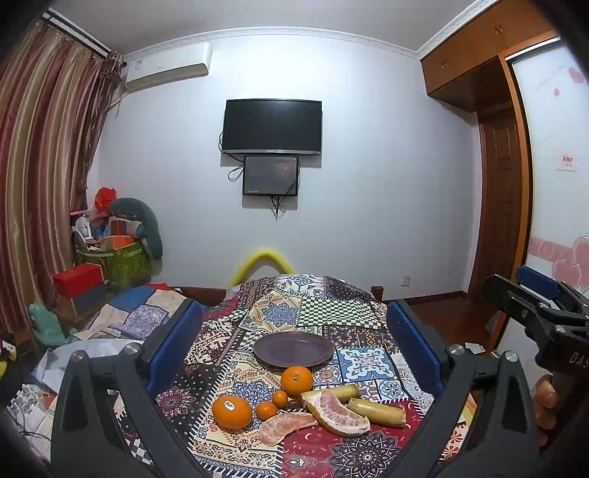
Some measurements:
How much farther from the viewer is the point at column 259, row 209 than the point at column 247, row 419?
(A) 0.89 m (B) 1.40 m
(B)
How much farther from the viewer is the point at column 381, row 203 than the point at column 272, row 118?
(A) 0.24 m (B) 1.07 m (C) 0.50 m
(A)
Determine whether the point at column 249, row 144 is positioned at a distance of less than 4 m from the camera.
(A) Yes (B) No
(A)
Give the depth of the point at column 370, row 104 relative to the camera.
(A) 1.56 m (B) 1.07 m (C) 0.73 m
(A)
